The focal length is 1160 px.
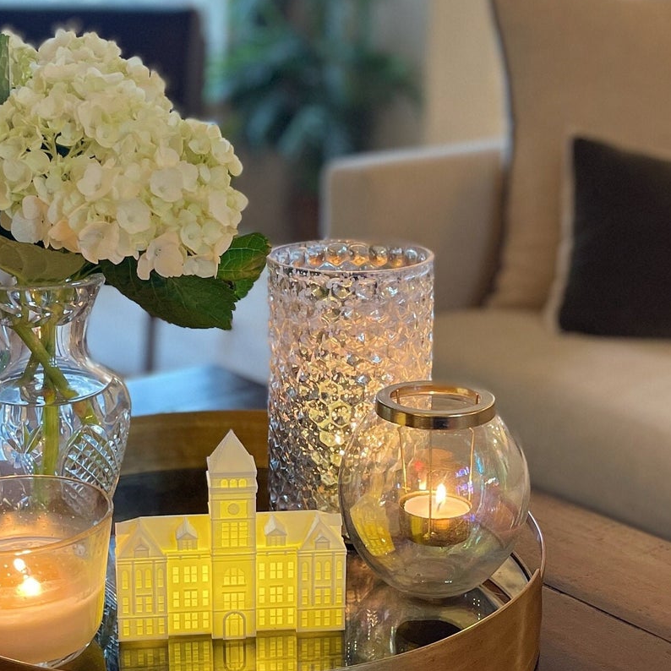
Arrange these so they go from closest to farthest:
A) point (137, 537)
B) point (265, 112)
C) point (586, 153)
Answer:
point (137, 537) < point (586, 153) < point (265, 112)

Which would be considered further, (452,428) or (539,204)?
(539,204)

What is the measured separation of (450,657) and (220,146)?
1.22 feet

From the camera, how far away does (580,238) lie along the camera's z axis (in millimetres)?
1827

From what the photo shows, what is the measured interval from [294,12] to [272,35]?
17.9 inches

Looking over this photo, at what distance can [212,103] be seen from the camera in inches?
171

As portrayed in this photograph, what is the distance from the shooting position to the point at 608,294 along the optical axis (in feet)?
5.88

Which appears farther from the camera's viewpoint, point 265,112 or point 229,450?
point 265,112

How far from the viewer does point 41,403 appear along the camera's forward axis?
2.93 feet

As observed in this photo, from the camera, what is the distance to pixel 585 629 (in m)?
0.89

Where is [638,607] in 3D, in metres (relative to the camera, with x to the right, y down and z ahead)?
(0.24, 0.21, 0.93)

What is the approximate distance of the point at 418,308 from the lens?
992mm

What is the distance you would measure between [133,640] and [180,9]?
102 inches

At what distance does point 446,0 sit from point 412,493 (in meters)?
3.62

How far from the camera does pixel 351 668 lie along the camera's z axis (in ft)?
2.27

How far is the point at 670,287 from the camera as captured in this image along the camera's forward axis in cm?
176

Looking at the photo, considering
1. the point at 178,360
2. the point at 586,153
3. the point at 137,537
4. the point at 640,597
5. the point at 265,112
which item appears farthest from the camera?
the point at 265,112

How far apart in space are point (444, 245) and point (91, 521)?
1.29 m

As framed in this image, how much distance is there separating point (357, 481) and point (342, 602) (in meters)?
0.09

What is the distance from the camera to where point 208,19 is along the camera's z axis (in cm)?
442

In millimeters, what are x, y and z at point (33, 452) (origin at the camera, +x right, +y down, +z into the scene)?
(-237, 92, 894)

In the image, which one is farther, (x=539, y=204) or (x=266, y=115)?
(x=266, y=115)

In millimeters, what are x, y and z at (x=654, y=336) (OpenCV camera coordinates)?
(480, 2, 1782)
